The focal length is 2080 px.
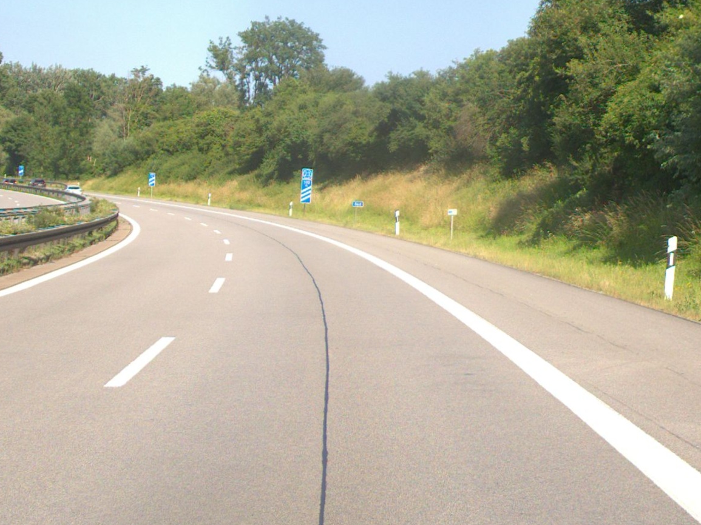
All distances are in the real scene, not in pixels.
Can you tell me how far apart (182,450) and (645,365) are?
23.4ft

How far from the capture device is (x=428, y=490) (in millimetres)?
10951

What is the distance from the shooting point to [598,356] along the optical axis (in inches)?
777

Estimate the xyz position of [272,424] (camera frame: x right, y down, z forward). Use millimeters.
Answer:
(-529, 1090, 14089)

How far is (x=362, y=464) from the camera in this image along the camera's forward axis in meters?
12.0

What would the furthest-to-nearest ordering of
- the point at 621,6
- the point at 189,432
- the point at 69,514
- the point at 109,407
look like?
the point at 621,6
the point at 109,407
the point at 189,432
the point at 69,514

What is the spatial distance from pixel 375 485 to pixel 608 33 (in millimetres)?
55126

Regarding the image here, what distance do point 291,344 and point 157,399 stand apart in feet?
19.6

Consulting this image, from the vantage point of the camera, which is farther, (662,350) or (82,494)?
(662,350)

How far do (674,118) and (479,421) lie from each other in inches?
1523

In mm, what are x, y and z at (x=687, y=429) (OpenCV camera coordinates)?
(2238, 1102, 13784)

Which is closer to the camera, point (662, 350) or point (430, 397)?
point (430, 397)

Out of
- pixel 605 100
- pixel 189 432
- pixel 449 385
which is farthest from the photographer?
pixel 605 100

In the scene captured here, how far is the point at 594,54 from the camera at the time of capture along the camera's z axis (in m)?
68.8

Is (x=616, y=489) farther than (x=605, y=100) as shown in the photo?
No

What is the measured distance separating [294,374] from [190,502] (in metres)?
7.59

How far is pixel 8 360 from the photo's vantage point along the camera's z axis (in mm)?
19526

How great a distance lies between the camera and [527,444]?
1309cm

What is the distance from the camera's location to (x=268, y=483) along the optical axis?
1124 centimetres

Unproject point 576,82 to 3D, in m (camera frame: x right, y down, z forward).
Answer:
(7.98, -6.33, 73.36)

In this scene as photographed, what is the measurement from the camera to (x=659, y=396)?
16041 mm

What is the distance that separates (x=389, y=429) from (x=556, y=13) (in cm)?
5620

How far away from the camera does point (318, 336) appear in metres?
23.0
